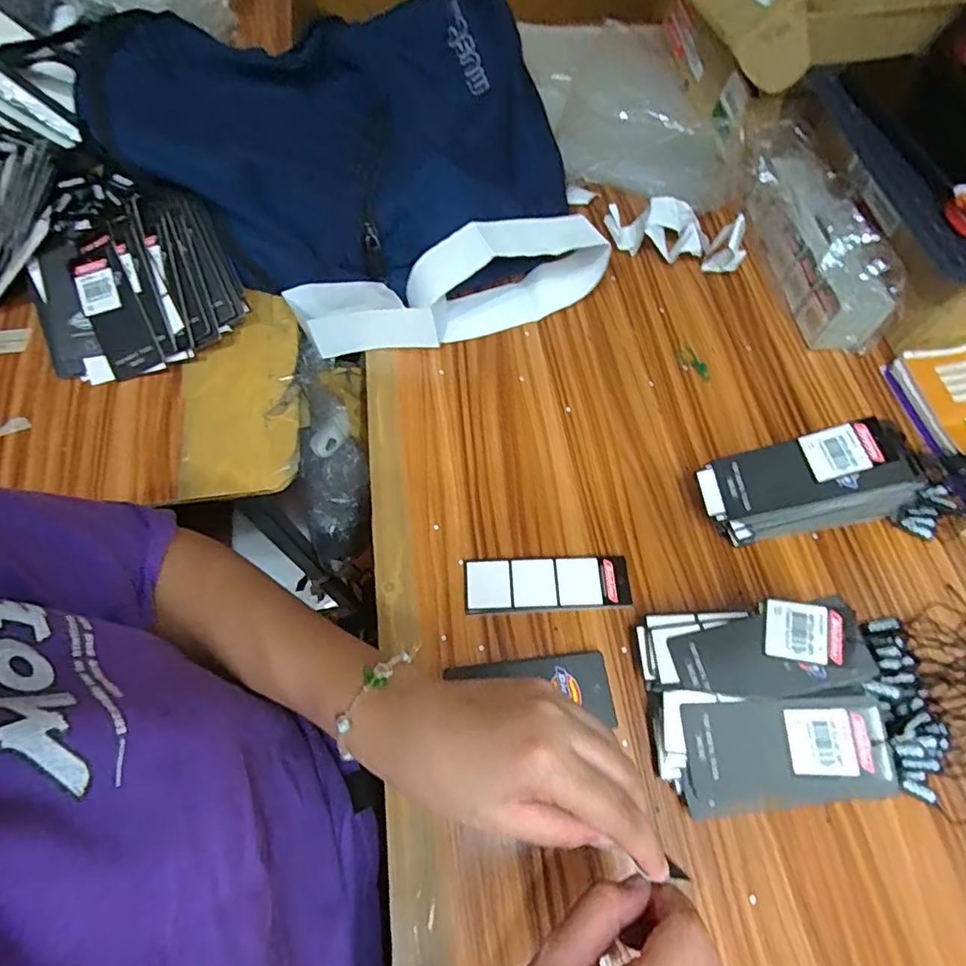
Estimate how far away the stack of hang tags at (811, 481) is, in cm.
39.4
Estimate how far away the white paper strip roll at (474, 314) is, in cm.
47.8
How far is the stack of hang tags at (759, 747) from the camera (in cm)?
33.0
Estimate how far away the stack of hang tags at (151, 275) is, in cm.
46.8
